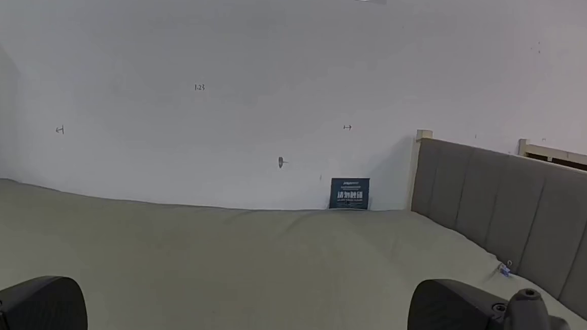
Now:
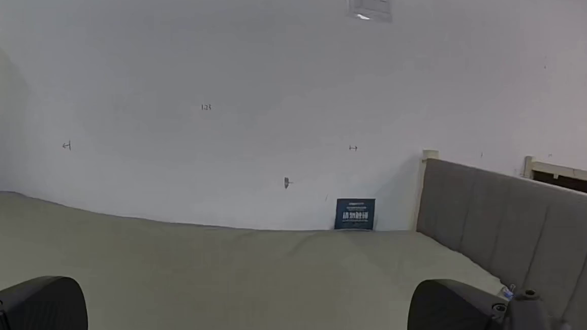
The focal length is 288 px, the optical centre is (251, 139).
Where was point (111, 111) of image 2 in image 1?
[104, 95]
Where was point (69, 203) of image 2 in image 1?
[63, 188]
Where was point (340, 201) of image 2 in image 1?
[335, 181]
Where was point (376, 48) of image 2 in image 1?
[370, 29]
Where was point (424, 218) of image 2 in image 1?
[418, 197]
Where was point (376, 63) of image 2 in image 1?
[370, 44]
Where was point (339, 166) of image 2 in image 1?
[333, 146]
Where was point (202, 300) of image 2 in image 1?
[197, 279]
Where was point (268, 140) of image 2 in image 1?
[261, 121]
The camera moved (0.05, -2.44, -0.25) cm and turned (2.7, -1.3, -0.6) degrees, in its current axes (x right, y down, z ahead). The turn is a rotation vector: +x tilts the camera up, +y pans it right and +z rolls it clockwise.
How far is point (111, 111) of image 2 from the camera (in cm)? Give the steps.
In image 1: (104, 95)
Lens distortion: too large to triangulate
Depth by eye ≈ 111.8 cm
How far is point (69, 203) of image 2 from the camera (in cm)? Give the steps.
In image 1: (63, 188)
Lens distortion: too large to triangulate
Depth by eye ≈ 113.5 cm
